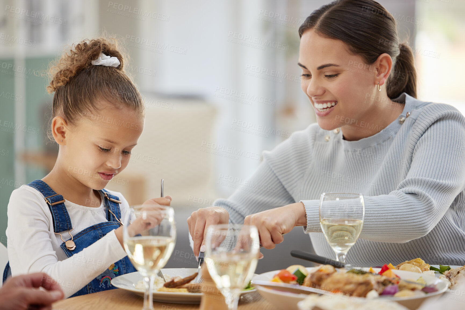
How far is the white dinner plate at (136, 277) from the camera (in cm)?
165.9
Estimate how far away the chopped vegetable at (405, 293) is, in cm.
151.6
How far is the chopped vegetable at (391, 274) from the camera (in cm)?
161.6
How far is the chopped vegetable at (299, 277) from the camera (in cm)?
161.7
